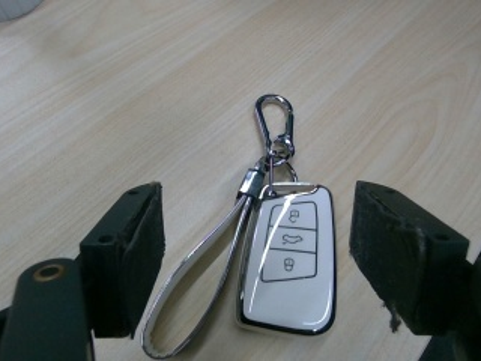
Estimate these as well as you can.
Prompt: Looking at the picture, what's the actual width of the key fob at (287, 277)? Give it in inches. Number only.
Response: 1.5

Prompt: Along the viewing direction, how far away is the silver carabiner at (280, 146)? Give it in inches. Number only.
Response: 6.9

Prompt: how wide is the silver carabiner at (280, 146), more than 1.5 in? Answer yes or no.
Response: no

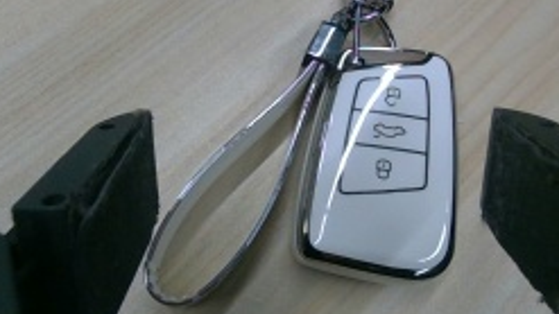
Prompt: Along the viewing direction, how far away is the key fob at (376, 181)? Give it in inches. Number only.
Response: 5.0

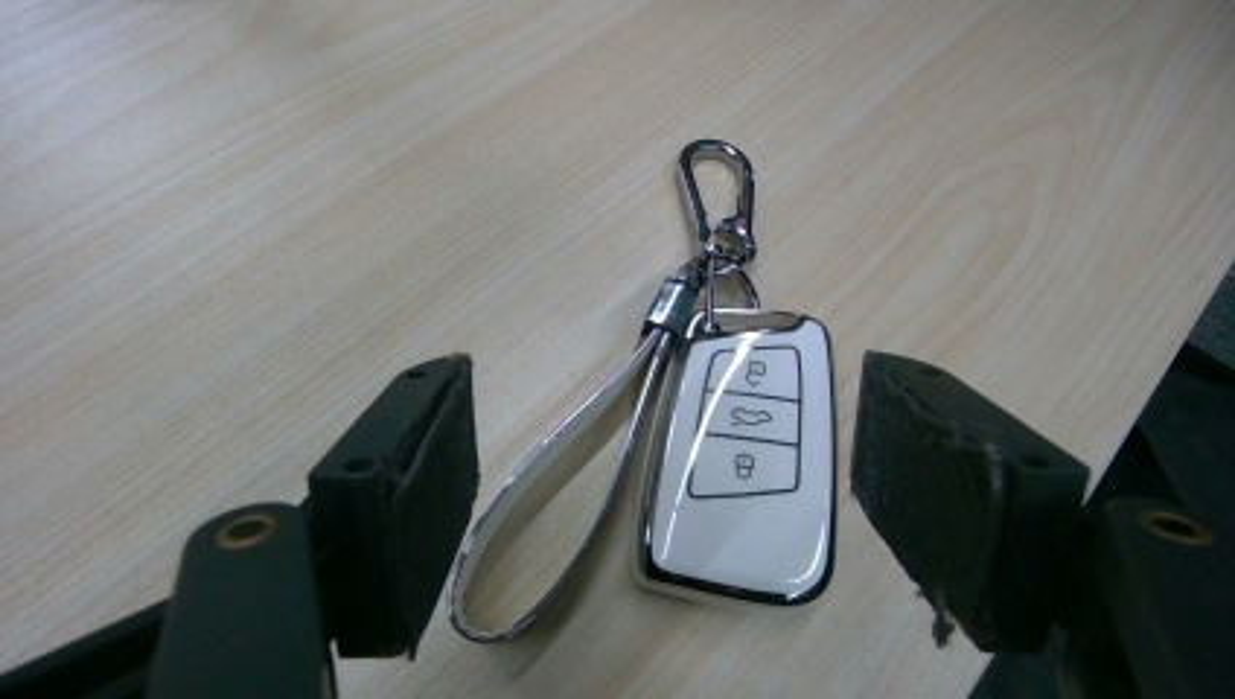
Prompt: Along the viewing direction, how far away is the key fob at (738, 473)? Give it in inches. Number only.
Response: 5.1

